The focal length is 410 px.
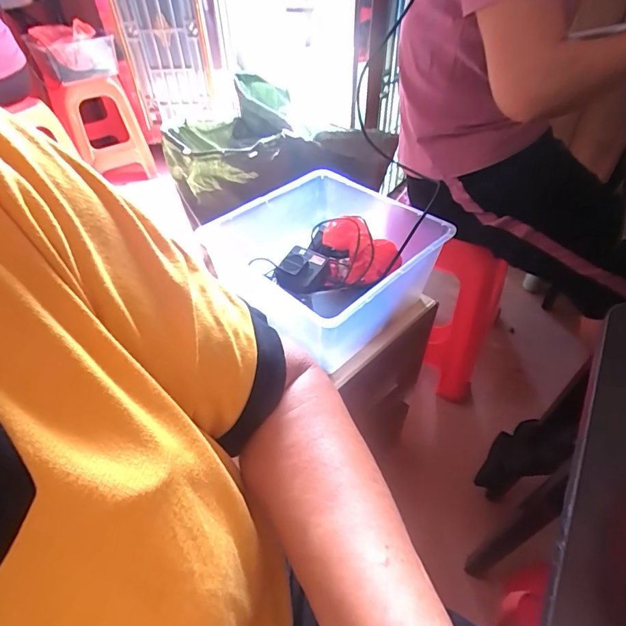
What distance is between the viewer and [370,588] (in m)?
0.184

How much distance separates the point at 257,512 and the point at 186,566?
0.302ft

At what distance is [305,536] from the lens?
8.82 inches

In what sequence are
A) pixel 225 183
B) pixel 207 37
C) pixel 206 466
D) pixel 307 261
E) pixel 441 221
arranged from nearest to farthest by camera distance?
1. pixel 206 466
2. pixel 441 221
3. pixel 307 261
4. pixel 225 183
5. pixel 207 37

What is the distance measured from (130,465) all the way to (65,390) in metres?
0.036

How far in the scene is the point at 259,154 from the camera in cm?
110.1

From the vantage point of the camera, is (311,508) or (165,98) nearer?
(311,508)

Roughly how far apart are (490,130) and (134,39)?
1.727 metres

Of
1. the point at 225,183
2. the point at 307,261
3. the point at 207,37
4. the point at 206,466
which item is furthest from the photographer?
the point at 207,37

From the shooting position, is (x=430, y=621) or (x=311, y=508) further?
(x=311, y=508)

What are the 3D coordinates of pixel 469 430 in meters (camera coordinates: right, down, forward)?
(0.420, 0.316, 1.110)

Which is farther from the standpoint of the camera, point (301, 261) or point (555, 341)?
point (555, 341)

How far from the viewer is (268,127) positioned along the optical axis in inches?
44.93

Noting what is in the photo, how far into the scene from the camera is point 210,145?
1.168 metres

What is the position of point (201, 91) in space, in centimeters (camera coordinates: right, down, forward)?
(-52.4, -103.7, 194.3)

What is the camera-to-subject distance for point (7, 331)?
142 mm

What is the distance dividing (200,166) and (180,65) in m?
1.169

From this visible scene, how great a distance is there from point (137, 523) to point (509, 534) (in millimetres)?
711

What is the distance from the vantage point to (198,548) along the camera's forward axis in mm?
172

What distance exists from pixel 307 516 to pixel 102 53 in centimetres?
213.9

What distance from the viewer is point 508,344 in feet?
4.371

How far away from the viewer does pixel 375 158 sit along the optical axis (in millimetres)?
1023

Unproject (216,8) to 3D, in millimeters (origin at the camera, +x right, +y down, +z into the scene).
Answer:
(-375, -1188, 1616)
